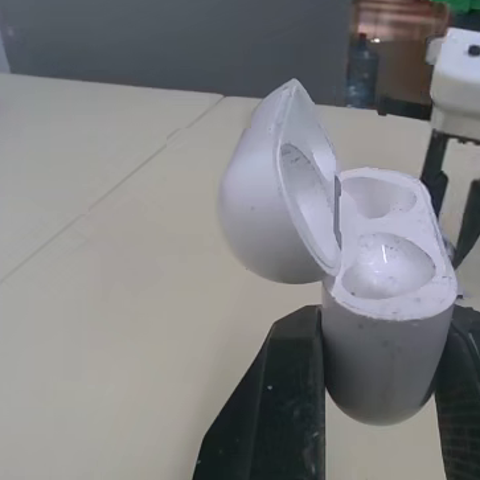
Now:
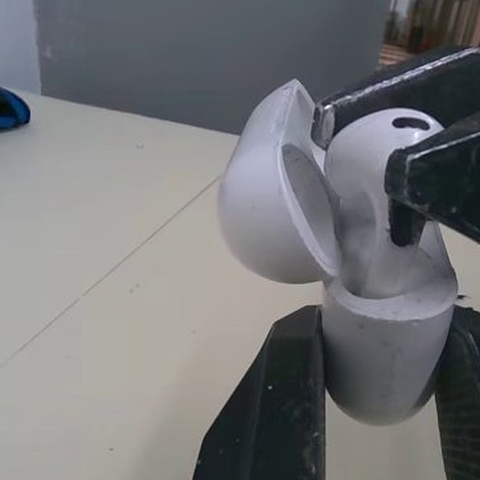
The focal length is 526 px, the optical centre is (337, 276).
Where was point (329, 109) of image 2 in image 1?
moved
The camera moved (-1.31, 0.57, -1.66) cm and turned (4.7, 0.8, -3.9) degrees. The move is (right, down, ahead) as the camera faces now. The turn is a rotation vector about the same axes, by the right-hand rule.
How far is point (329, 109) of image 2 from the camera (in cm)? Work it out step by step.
Same point in image 1: it moved, so can't triangulate
Depth ≈ 8.6 cm
